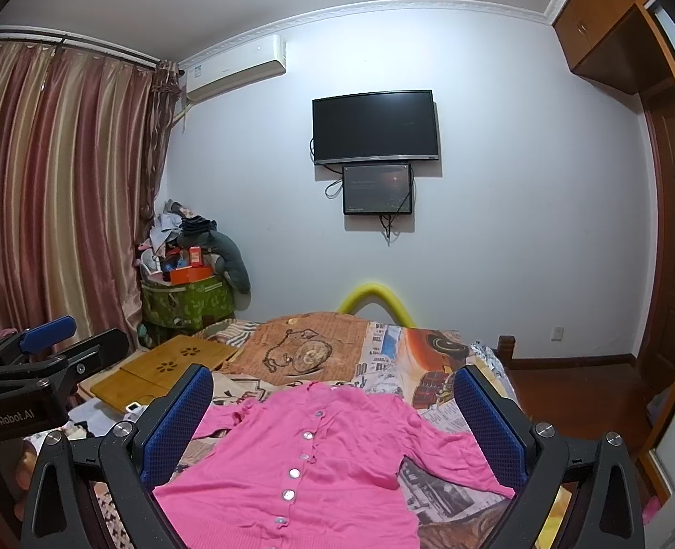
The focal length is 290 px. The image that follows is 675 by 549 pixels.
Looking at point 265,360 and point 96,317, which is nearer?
point 265,360

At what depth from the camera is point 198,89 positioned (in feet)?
5.585

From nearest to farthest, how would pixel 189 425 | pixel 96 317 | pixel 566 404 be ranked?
pixel 189 425 < pixel 566 404 < pixel 96 317

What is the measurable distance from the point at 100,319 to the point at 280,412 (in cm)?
161.9

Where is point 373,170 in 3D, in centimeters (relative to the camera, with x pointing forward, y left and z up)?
(153.1, -20.2, 58.5)

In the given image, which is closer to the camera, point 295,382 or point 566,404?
point 295,382

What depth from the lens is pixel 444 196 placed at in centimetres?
152.8

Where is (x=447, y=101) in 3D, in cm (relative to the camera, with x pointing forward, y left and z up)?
(140.5, -65.8, 104.0)

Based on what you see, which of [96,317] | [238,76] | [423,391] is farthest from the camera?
[238,76]

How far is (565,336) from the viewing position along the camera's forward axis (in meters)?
1.429

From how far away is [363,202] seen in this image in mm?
1583

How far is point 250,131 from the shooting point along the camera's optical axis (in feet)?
5.825

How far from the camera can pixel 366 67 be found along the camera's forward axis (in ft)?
4.869

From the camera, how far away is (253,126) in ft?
5.782

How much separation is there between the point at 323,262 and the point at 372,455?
1467 mm

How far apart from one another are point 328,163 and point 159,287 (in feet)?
4.386

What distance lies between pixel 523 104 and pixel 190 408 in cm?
201.3

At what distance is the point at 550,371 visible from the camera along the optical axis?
1.436 meters

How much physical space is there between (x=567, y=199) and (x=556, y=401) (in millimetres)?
1193

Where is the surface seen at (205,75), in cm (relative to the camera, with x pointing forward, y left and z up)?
(163.9, 99.1, 153.5)

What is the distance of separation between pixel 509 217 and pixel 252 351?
1.511m

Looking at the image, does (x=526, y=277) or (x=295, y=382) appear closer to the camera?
(x=295, y=382)

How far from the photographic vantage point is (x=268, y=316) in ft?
6.520
